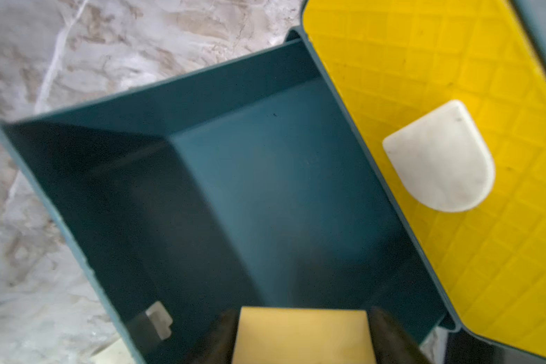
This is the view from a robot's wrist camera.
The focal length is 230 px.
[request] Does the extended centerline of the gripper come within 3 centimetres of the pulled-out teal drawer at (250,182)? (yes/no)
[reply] no
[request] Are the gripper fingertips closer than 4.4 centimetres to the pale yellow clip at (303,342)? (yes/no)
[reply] yes
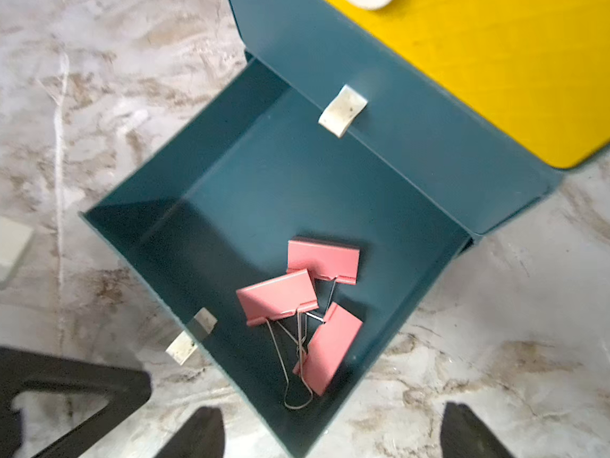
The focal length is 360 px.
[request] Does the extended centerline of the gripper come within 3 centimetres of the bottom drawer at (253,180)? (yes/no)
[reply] no
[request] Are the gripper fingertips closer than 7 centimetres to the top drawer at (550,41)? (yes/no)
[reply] no
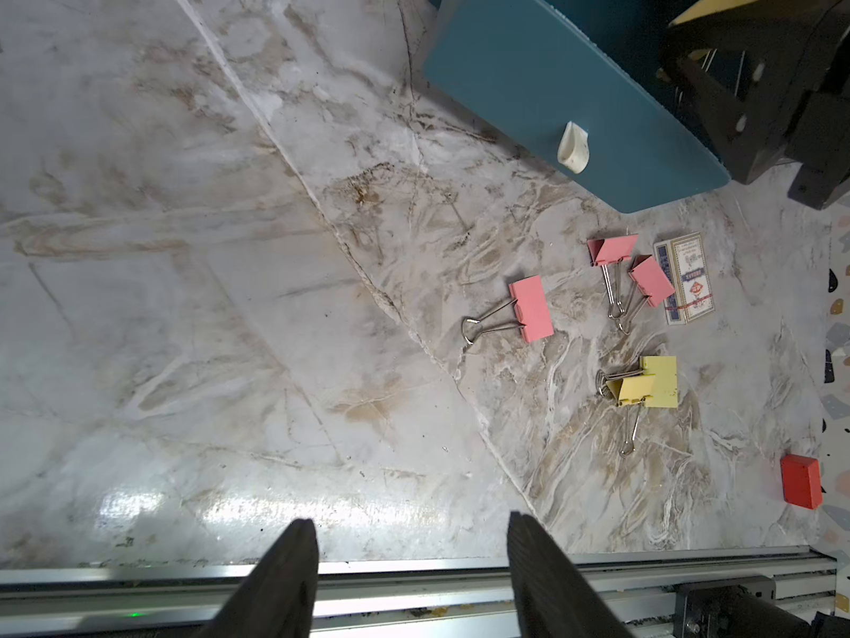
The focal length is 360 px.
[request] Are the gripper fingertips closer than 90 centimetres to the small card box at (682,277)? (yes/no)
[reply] yes
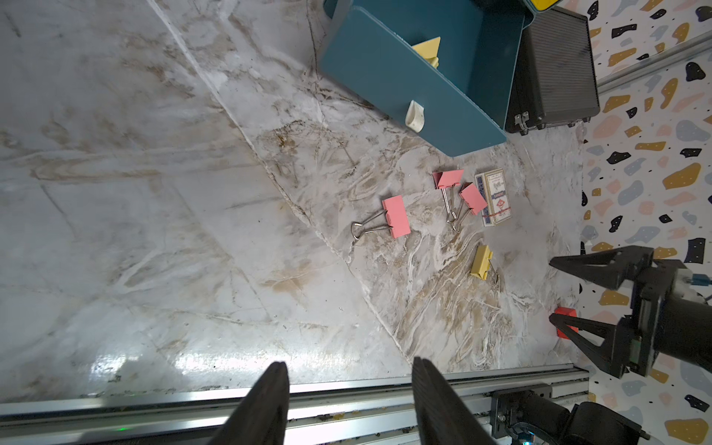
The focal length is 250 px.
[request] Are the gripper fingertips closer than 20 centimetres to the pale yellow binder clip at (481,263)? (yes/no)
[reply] no
